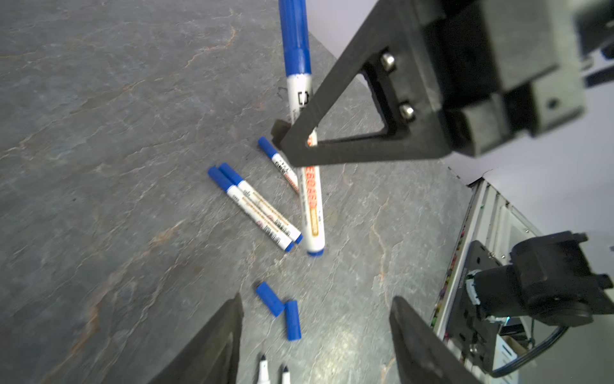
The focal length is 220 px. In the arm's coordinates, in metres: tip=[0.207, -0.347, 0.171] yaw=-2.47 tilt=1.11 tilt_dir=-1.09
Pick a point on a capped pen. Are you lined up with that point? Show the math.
Capped pen: at (310, 199)
Spot straight below the gripper: (252, 336)
Error right in the picture ~ 0.003 m
Error up in the picture ~ 0.058 m
Picture right, in the arm's axes = (cos(yaw), sin(yaw)) = (cos(-2.47), sin(-2.47)) = (-0.783, -0.622)
Picture up, in the arm's axes = (-sin(yaw), cos(yaw)) = (0.622, -0.783)
Move = error right * picture right + error up * picture up = 0.003 * (-0.783, -0.622) + 0.058 * (0.622, -0.783) = (0.034, -0.047) m
Goal = tip + move = (0.207, -0.347) + (0.034, -0.047) = (0.241, -0.394) m
Distance to move = sqrt(0.034**2 + (-0.047)**2) = 0.058 m
Lined up (within 0.02 m)? 0.058 >= 0.02, so no
